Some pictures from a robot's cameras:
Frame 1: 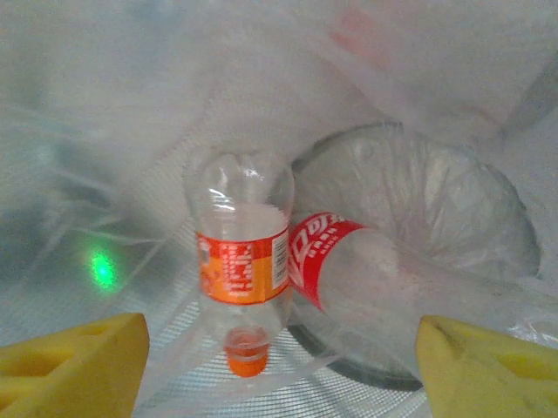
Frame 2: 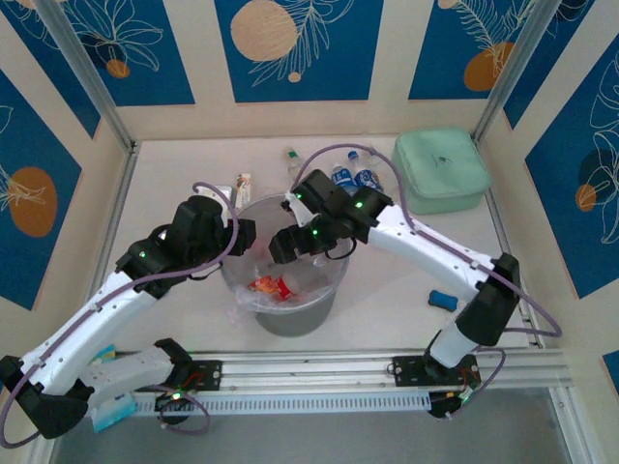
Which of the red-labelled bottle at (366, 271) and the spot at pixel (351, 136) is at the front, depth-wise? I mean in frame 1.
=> the red-labelled bottle at (366, 271)
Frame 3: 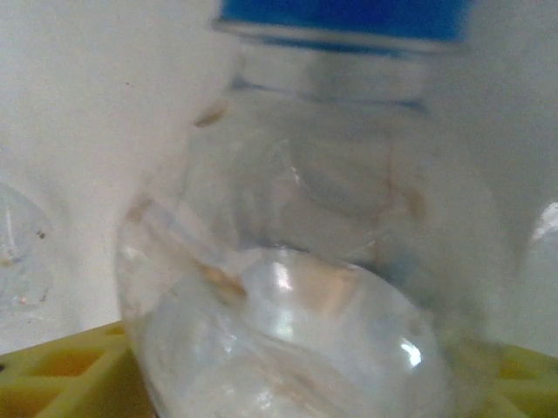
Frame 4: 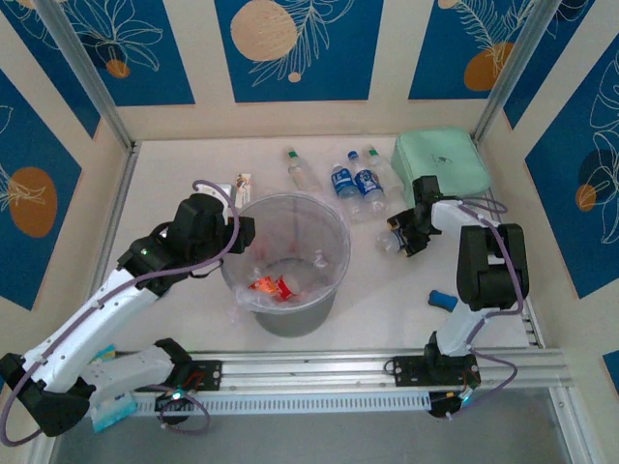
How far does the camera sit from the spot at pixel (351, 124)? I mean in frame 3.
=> around 69 mm
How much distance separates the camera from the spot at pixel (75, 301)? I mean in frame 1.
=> around 365 mm
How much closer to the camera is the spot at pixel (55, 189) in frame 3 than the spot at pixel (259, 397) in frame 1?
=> 231 mm
